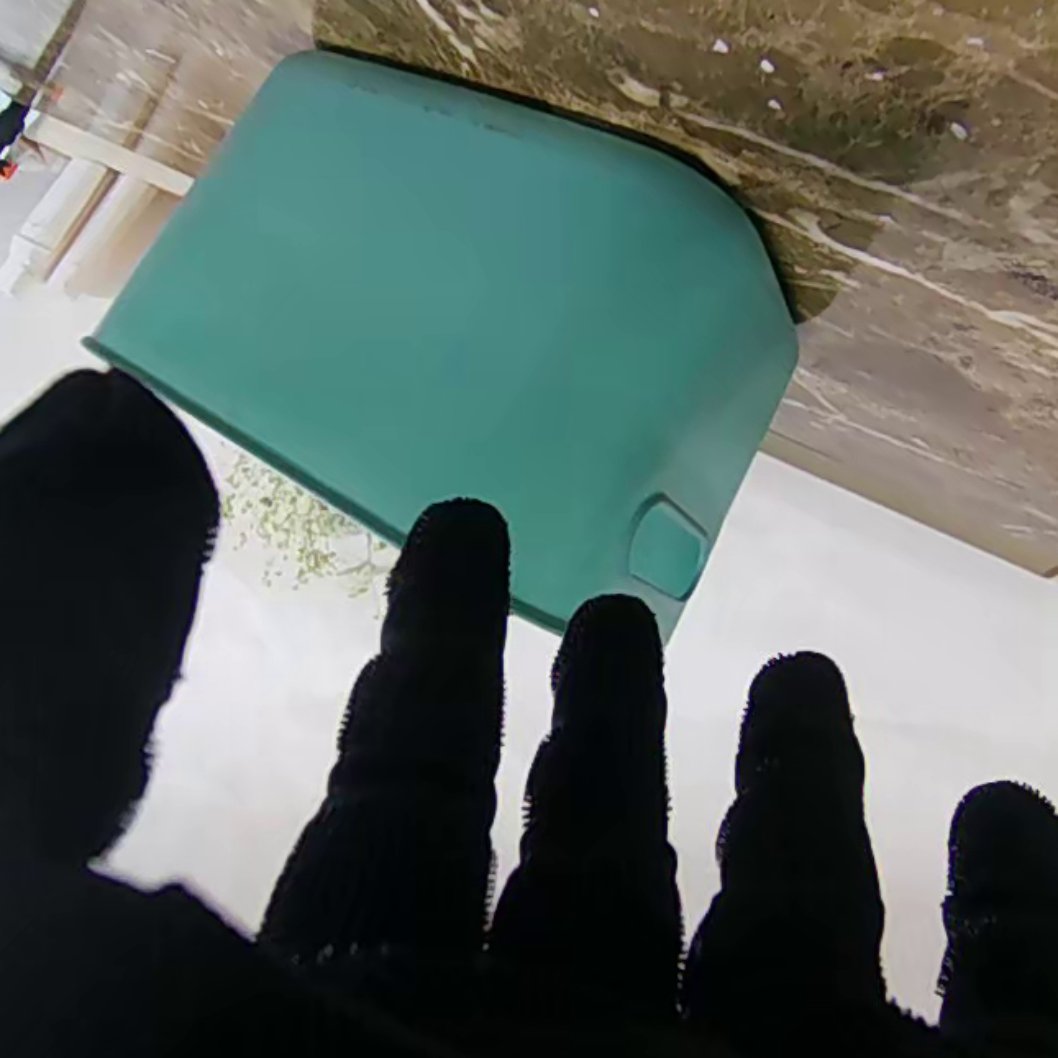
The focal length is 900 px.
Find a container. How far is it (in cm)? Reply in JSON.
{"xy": [455, 310], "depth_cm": 28.0}
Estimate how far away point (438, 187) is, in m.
0.30
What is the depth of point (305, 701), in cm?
73.9
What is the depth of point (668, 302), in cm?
27.1
